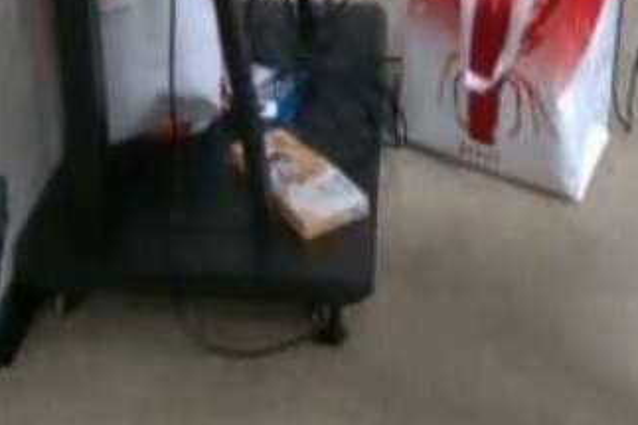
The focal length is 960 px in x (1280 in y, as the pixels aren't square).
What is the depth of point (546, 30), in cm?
126.5
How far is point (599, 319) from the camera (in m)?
1.147
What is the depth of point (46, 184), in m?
1.205
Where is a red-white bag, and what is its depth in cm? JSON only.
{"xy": [512, 14], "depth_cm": 127.8}
